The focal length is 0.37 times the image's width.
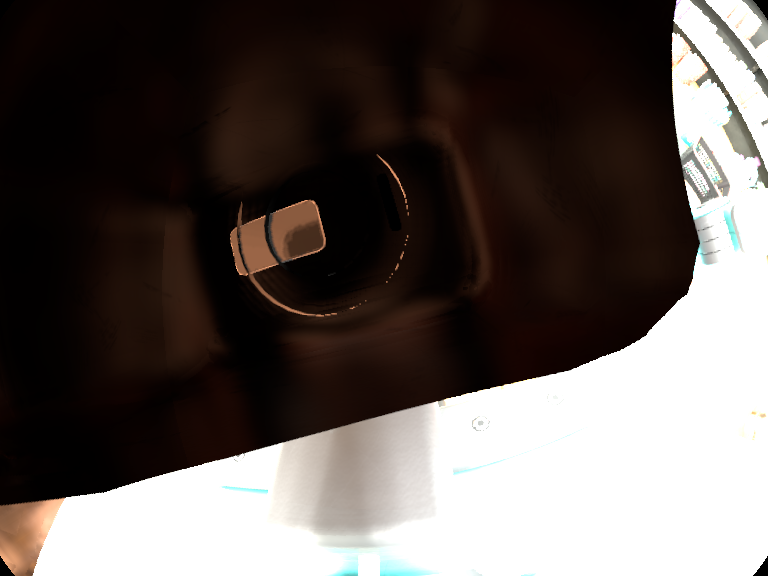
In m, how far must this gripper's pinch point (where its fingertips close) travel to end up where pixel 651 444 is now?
0.36

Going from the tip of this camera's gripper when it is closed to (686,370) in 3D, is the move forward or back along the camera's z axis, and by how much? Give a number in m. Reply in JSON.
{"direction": "forward", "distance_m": 0.030}

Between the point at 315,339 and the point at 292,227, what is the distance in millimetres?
25

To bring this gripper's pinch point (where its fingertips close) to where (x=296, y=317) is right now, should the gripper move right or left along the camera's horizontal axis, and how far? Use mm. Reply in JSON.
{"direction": "left", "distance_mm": 23}

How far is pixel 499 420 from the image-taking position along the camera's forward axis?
60mm

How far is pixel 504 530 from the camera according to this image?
36 mm

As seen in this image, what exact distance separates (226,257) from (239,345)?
0.073 feet

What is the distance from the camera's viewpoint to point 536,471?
0.146 feet

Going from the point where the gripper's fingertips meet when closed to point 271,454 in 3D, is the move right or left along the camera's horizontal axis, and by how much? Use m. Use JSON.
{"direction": "left", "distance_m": 0.036}

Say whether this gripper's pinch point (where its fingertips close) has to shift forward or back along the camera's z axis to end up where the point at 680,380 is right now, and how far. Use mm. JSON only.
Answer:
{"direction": "forward", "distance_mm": 30}

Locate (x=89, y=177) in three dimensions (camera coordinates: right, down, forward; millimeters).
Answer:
(-48, -18, 25)

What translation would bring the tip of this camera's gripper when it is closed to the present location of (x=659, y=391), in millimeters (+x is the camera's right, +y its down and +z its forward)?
(306, 99, 35)

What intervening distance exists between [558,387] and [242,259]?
0.09 metres

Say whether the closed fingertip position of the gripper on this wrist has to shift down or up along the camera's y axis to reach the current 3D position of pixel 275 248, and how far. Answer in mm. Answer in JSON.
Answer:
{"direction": "up", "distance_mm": 26}

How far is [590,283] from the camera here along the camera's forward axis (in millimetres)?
21

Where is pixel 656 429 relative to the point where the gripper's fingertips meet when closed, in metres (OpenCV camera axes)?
(0.315, 0.148, 0.030)

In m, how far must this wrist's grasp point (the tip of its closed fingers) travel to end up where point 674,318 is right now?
0.33

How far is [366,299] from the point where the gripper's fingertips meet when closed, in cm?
9.9

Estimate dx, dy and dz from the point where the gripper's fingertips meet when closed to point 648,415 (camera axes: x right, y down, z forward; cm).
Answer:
(29.3, 12.6, 3.5)

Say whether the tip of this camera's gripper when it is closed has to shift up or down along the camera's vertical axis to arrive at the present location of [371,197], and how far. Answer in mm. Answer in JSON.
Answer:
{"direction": "up", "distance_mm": 37}
